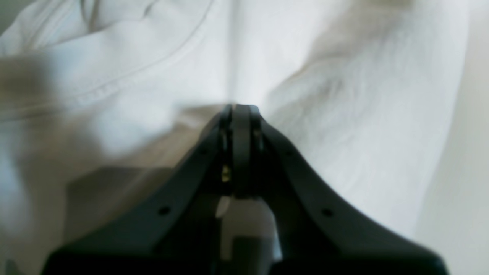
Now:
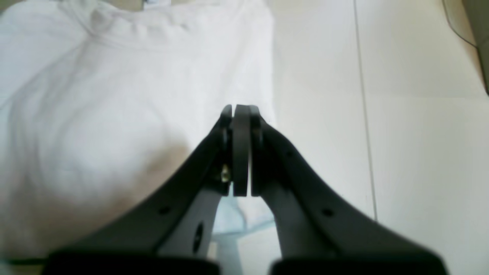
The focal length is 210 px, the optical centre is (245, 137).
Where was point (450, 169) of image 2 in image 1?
out of view
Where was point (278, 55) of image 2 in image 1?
out of view
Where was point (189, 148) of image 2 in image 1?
[415, 126]
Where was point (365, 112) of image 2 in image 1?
out of view
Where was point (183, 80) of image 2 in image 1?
[425, 35]
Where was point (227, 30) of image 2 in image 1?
out of view
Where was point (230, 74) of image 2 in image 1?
[475, 46]
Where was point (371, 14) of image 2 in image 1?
out of view
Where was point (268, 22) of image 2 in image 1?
out of view
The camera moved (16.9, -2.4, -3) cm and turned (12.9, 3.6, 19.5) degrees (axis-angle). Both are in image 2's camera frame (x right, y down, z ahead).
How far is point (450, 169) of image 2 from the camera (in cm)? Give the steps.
Match in image 1: out of view, so can't triangulate
Estimated depth ≈ 23.9 cm
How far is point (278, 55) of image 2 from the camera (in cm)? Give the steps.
Match in image 1: out of view, so can't triangulate
Estimated depth ≈ 25.2 cm
